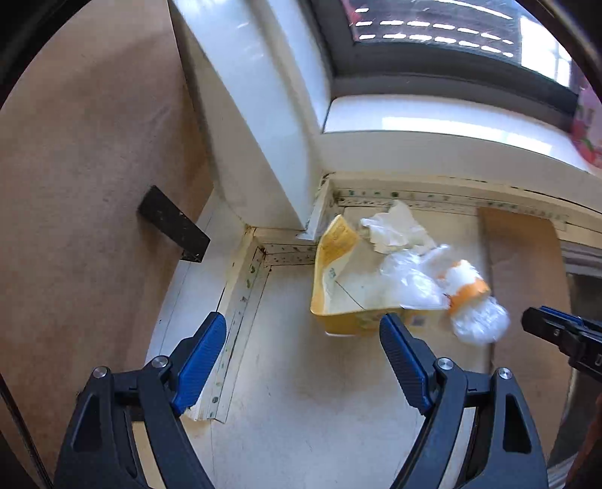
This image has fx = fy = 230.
Can you tell how far the white counter near 301,395 is from the camera? -> approximately 23.7 centimeters
distance from camera to the orange-and-white label near 465,291? -> approximately 18.3 centimeters
How far into the scene is the black block near 172,229, counting from the camera? -> approximately 15.1 centimeters
How far off is the flattened yellow carton near 339,278 from whoever took this picture? -> approximately 29.0 centimeters
Do you think the spot at pixel 336,137 or the spot at pixel 223,169 is closer to the camera? -> the spot at pixel 223,169
Determine the distance from the black block near 172,229 to the spot at pixel 314,70. -> approximately 26.2 centimeters
Checking: how far is the crumpled white tissue near 395,229 from my camera right now? -> approximately 26.5 centimeters
how far away is the spot at pixel 314,70 from the camera in this shot -> approximately 23.1 centimeters
